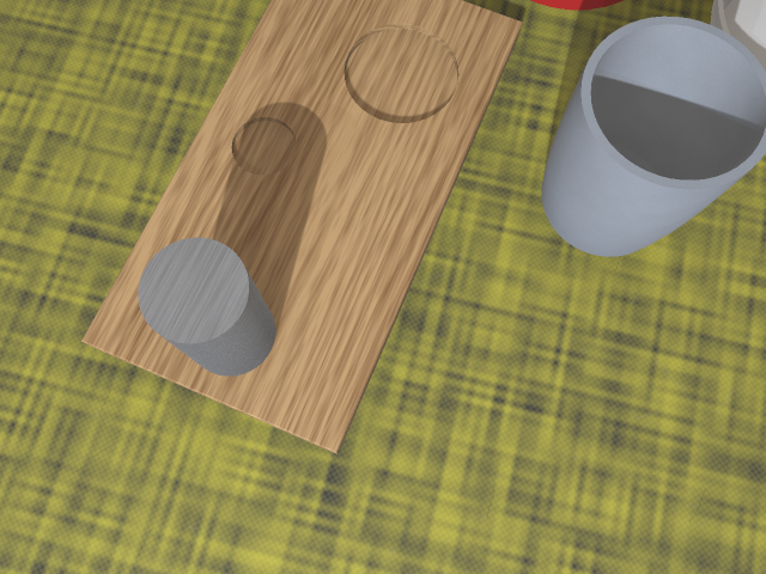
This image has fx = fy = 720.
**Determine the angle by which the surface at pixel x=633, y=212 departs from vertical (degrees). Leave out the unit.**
1

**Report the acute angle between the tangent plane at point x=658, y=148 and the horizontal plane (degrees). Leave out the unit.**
83

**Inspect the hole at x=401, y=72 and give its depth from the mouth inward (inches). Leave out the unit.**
0.2

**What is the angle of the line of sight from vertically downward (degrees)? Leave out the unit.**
16

